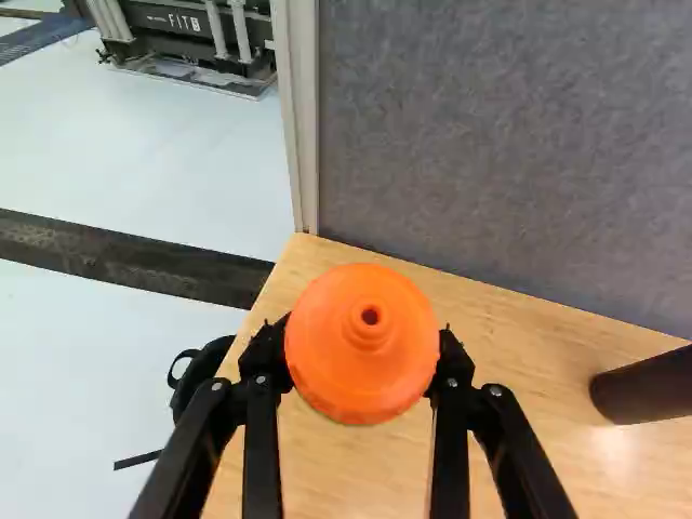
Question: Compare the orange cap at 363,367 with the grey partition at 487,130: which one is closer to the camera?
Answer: the orange cap

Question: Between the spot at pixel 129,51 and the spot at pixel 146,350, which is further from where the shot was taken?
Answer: the spot at pixel 129,51

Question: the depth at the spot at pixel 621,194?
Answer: approximately 0.317 m

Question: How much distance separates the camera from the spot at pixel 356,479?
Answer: approximately 0.300 m

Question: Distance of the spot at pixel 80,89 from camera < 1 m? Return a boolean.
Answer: false

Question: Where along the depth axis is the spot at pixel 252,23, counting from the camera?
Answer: approximately 1.711 m

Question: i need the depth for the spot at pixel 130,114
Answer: approximately 1.835 m

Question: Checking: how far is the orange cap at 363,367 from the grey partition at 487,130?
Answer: approximately 0.320 m

